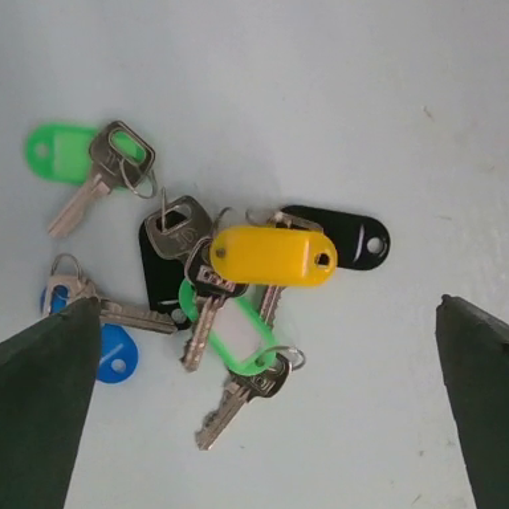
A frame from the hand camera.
Do you know how wide the yellow key at (281, 257) is in inches?
0.8

Quick one: depth of the green key at (58, 139) in inches?
8.6

Range to the yellow key at (281, 257) in inches?
8.4

What's the span of the yellow key at (281, 257) along its longest direction in inches?
1.9

